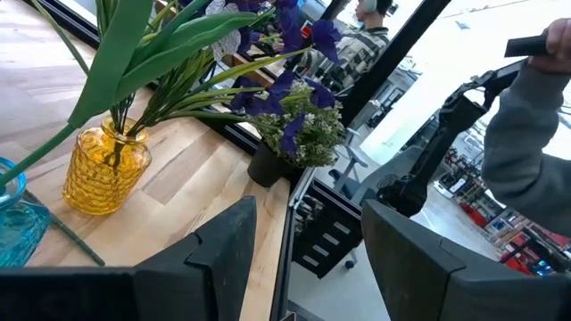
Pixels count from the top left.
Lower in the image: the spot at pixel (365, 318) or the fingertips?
In the image, the spot at pixel (365, 318) appears lower than the fingertips.
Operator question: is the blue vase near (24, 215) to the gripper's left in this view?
Yes.
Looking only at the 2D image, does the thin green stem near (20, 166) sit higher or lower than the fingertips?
The thin green stem near (20, 166) is higher in the 2D image.
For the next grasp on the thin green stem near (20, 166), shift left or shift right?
The answer is left.
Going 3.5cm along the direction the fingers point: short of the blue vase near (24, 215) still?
Yes.
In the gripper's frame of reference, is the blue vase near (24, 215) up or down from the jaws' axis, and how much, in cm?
Shift 3.5cm down.
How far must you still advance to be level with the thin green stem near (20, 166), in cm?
Close to 4.6cm.
